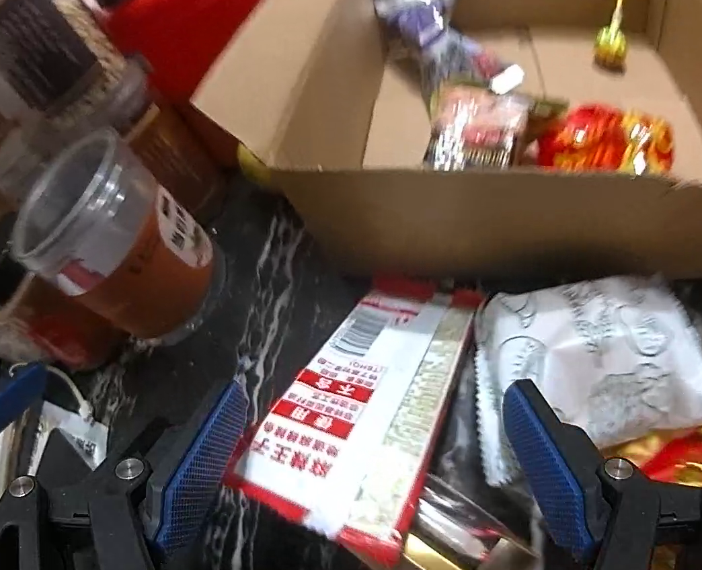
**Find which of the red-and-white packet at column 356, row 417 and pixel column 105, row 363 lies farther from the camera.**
Pixel column 105, row 363.

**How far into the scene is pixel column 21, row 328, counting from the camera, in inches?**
7.8 in.

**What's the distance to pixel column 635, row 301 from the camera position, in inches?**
4.9 in.

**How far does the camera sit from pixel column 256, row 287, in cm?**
23.8 cm.

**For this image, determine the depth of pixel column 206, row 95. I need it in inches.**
5.5 in.

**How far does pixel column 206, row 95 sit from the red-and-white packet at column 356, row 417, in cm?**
12.9 cm.

